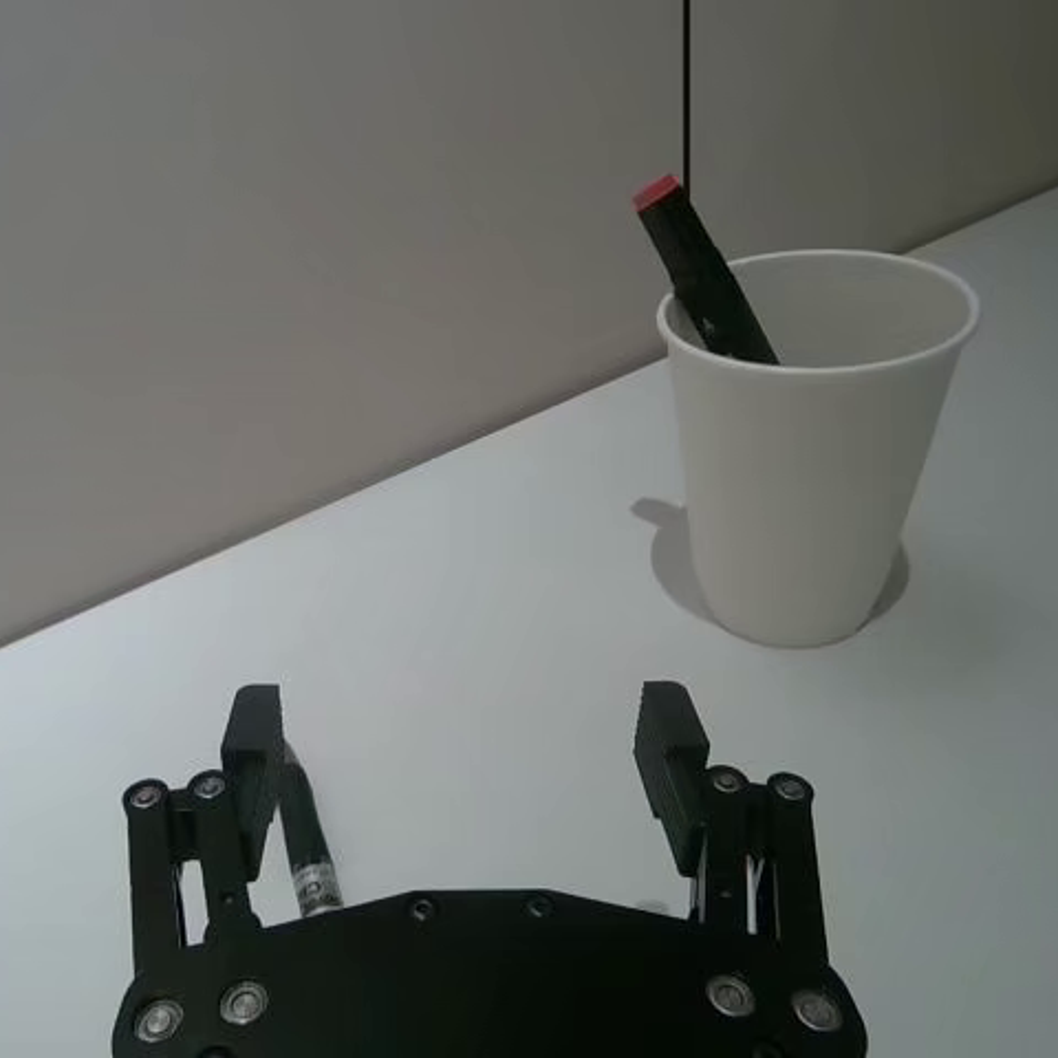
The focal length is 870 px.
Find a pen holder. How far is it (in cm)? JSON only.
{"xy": [801, 450], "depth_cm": 24.4}
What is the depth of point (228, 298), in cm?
36.0
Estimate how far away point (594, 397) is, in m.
0.47
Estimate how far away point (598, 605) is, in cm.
33.5
